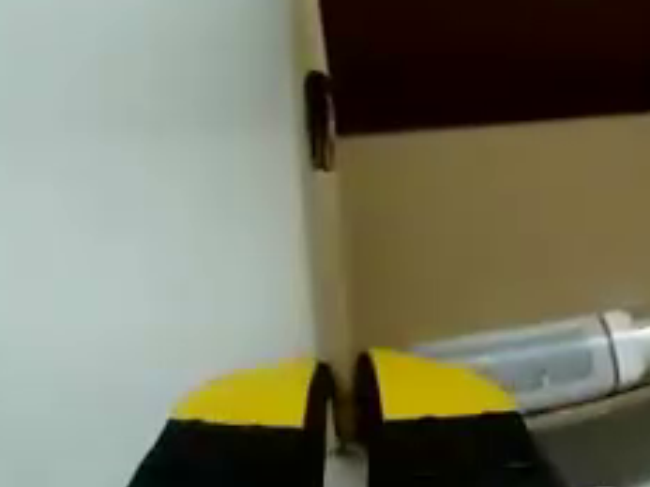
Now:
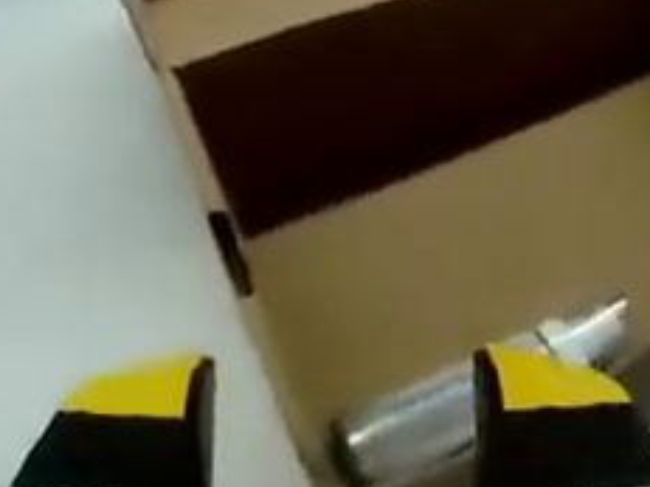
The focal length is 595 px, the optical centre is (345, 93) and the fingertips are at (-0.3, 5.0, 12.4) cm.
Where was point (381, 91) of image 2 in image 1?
[512, 20]
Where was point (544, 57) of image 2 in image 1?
out of view
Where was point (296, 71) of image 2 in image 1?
out of view
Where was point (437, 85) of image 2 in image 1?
[566, 35]
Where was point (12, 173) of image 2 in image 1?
[105, 10]
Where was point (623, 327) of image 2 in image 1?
out of view
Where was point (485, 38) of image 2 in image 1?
[626, 1]
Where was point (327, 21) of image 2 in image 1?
out of view
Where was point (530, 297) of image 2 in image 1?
[603, 280]
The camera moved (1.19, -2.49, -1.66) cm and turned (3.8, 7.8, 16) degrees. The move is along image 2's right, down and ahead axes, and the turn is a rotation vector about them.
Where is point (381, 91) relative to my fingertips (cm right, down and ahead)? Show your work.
In image 1: (512, 20)
Lens distortion: small
Without the rotation = (512, 20) rotated by (-3.8, -7.8, -16) degrees = (407, 30)
Disparity in y = 30 - 91 = -61 px
Pixels from centre = 30 - 93 = -63 px
Depth = (focal length × move down - pixels from centre × move ahead) / disparity = (595 × (-2.49) - (-63) × (-1.66)) / (-61) = (-1481.55 - 104.58) / (-61) = -1586.13 / (-61) = 26.0 cm
Right of the camera = (x - centre x) × depth / focal length = (381 - 345) × 26.0 / 595 = 1.6 cm
Down from the camera = (y - centre y) × depth / focal length = (91 - 93) × 26.0 / 595 = -0.1 cm
Offset = (right, down, depth) - fingertips = (1.6, -0.1, 26.0) - (-0.3, 5.0, 12.4) = (1.9, -5.1, 13.6) cm
Between the fingers? no
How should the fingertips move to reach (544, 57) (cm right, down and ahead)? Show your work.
In image 1: out of view, so can't triangulate
Depth by eye ≈ 28.8 cm
Right of the camera ≈ 10.0 cm
Down from the camera ≈ -1.8 cm
Offset = (right, down, depth) - fingertips = (10.0, -1.8, 28.8) - (-0.3, 5.0, 12.4) = (10.3, -6.8, 16.4) cm
Between the fingers? no
